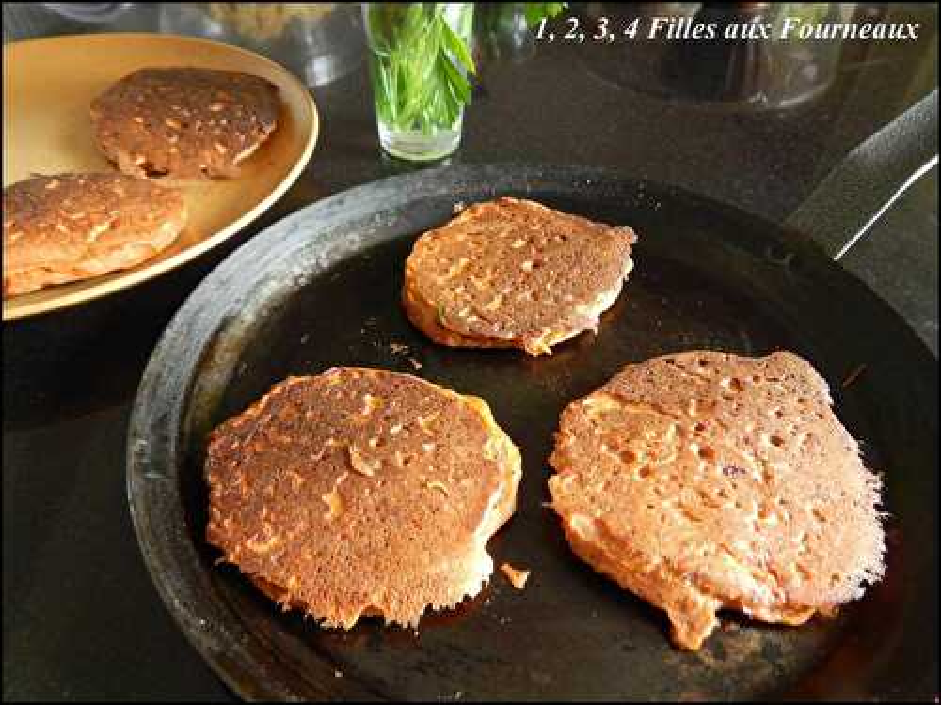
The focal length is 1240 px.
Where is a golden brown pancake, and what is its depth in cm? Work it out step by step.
Position in the image: (719, 491)
Opposite edges: (558, 435), (881, 548)
Size in pixels = sqrt((881 - 558)^2 + (548 - 435)^2) = 342 px
Actual size ≈ 11.1 cm
Distance = focal length * actual size / size in pixels = 1240 * 11.1 / 342 = 40.2 cm
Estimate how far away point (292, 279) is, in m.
0.47
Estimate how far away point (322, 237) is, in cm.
48.1
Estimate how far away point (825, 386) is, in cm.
43.1
